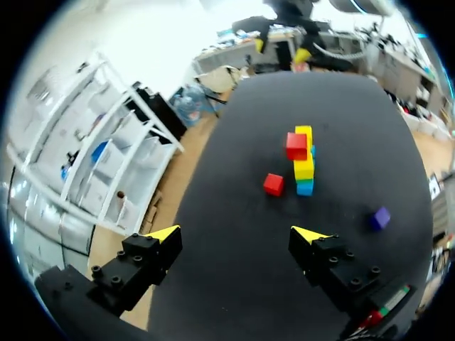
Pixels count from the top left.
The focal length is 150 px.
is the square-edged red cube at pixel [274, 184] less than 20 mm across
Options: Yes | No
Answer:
No
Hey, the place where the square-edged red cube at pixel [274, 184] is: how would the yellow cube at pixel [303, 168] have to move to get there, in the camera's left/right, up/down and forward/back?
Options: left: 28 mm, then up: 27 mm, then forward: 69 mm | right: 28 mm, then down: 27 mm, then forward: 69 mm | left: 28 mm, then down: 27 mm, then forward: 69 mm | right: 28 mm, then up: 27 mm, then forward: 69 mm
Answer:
left: 28 mm, then down: 27 mm, then forward: 69 mm
